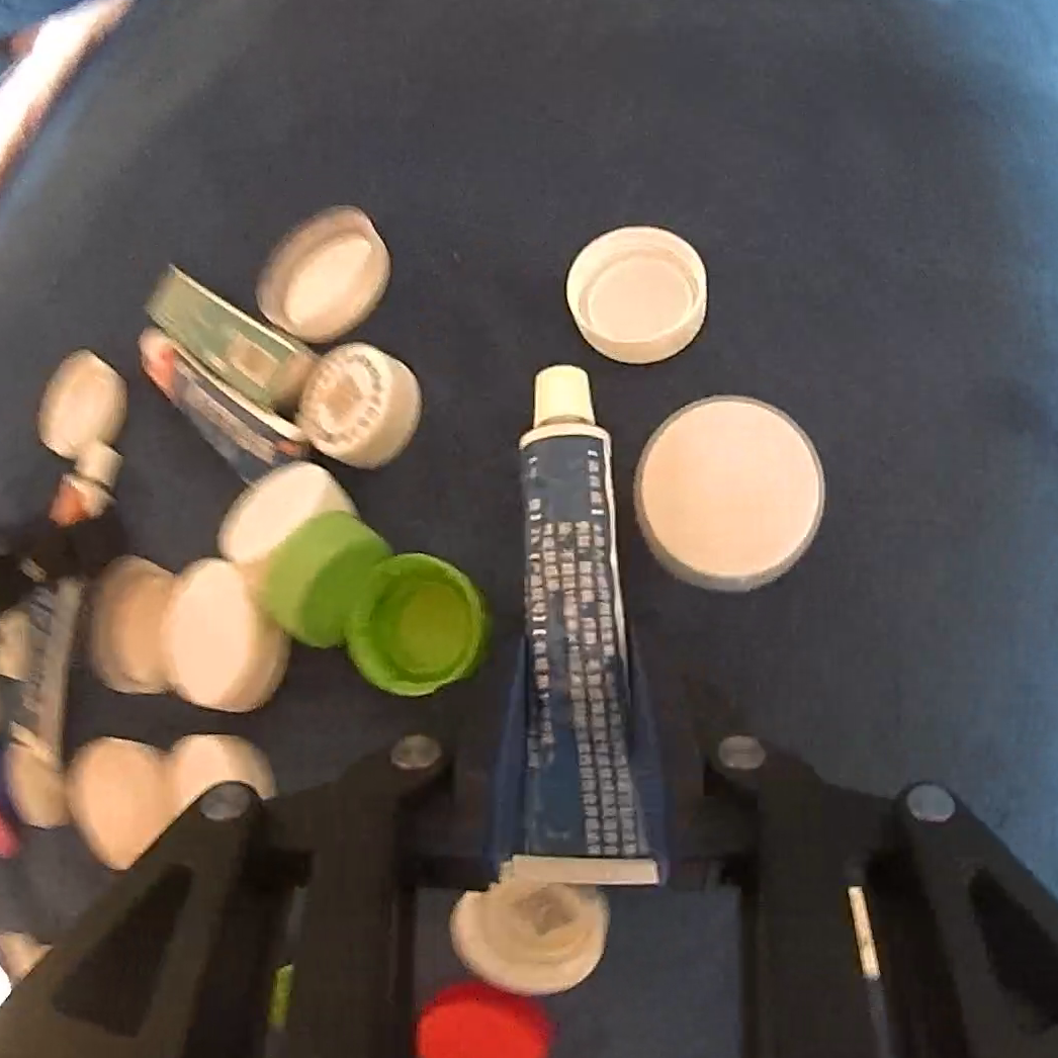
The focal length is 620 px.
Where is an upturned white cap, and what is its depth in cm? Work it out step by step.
Location: (635, 295)
Opposite edges: (565, 295), (707, 295)
Size in the image = 707 − 565 = 142 px
True size ≈ 3.6 cm
Distance from the camera = focal length × true size ÷ size in the image = 620 × 3.6 ÷ 142 = 15.7 cm
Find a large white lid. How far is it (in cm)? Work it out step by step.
Location: (730, 494)
Opposite edges: (729, 397), (729, 592)
Size in the image = 592 − 397 = 195 px
True size ≈ 4.3 cm
Distance from the camera = focal length × true size ÷ size in the image = 620 × 4.3 ÷ 195 = 13.7 cm
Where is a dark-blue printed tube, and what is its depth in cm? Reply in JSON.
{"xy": [575, 589], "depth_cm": 10.9}
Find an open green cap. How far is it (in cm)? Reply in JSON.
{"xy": [420, 619], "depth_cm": 13.8}
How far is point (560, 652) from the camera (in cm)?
10.4
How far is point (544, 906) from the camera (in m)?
0.110
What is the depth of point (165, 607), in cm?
15.8
